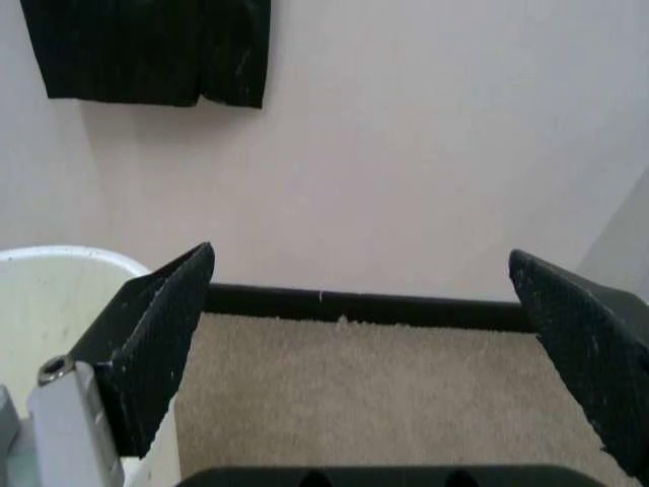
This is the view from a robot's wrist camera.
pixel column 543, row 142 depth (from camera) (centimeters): 53.7
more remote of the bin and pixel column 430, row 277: pixel column 430, row 277
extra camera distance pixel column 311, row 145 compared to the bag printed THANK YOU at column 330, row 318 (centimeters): not in this picture
